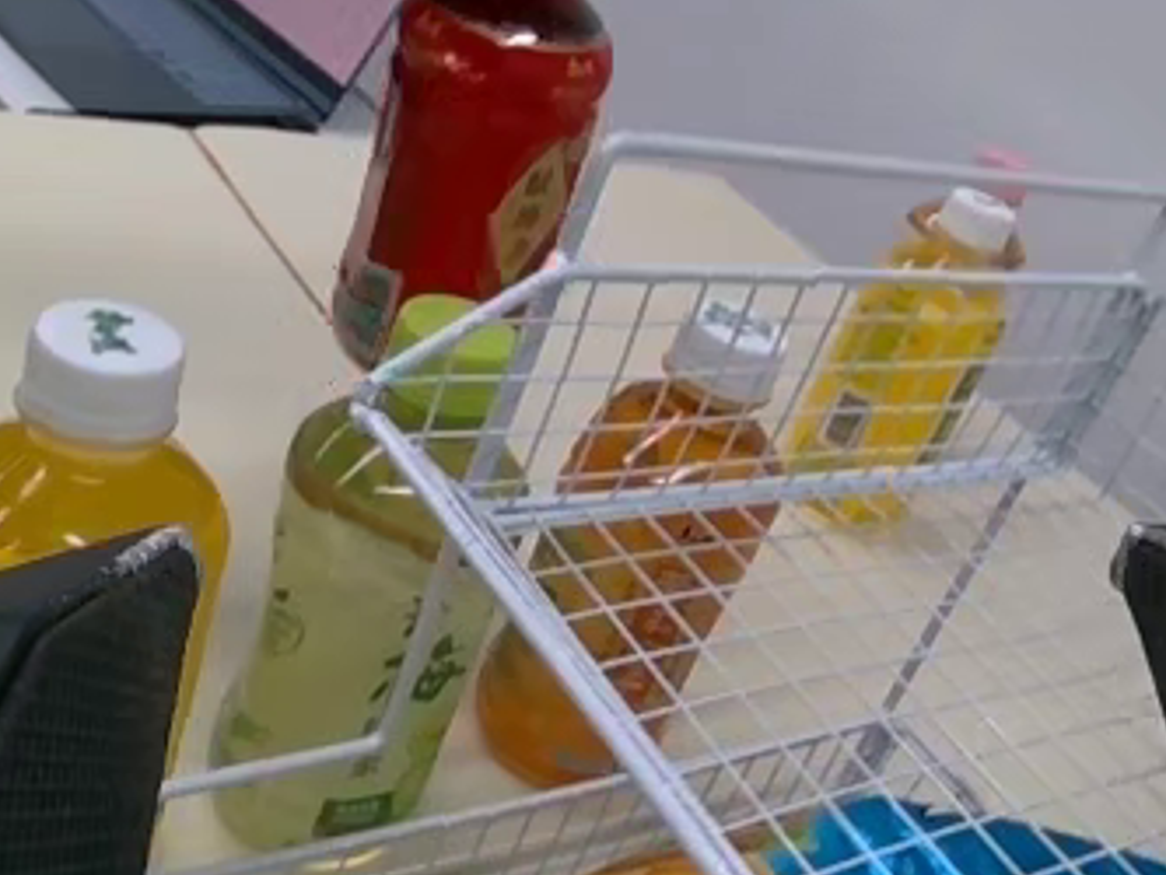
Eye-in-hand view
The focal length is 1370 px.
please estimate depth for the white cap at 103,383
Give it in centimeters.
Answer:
25.6
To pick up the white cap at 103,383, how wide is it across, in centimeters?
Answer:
2.8
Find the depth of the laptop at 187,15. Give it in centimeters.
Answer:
120.6
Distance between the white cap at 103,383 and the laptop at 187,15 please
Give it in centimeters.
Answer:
104.8
